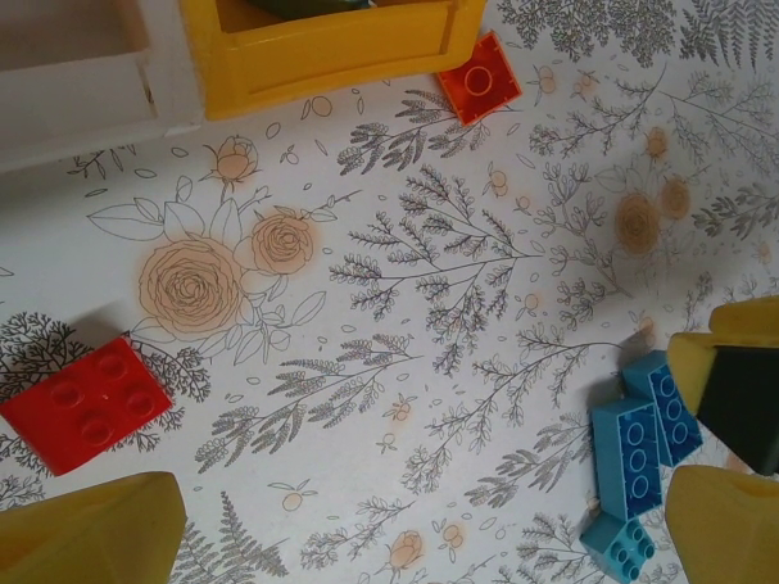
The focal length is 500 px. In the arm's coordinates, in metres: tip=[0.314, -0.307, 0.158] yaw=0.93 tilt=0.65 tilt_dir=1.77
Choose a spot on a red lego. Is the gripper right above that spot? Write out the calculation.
Red lego: pixel (86, 407)
Spot straight below the gripper: (277, 394)
Error right in the image ≈ -0.070 m
Error up in the image ≈ 0.003 m
Image right, in the arm's axes = (cos(yaw), sin(yaw)) = (cos(0.93), sin(0.93)) = (0.598, 0.802)
Image up, in the arm's axes = (-sin(yaw), cos(yaw)) = (-0.802, 0.598)
Move = error right · image right + error up · image up = -0.070 · (0.598, 0.802) + 0.003 · (-0.802, 0.598) = (-0.044, -0.054) m
Goal = tip + move = (0.314, -0.307) + (-0.044, -0.054) = (0.270, -0.361) m
Length of the move = √((-0.044)² + (-0.054)²) = 0.070 m
Lined up (within 0.02 m)? 0.070 ≥ 0.02, so no
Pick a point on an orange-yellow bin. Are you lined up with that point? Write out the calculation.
Orange-yellow bin: pixel (261, 60)
Spot straight below the gripper: (277, 394)
Error right in the image ≈ -0.014 m
Error up in the image ≈ 0.122 m
Image right, in the arm's axes = (cos(yaw), sin(yaw)) = (cos(0.93), sin(0.93)) = (0.598, 0.802)
Image up, in the arm's axes = (-sin(yaw), cos(yaw)) = (-0.802, 0.598)
Move = error right · image right + error up · image up = -0.014 · (0.598, 0.802) + 0.122 · (-0.802, 0.598) = (-0.106, 0.062) m
Goal = tip + move = (0.314, -0.307) + (-0.106, 0.062) = (0.208, -0.245) m
Length of the move = √((-0.106)² + 0.062²) = 0.123 m
Lined up (within 0.02 m)? 0.123 ≥ 0.02, so no
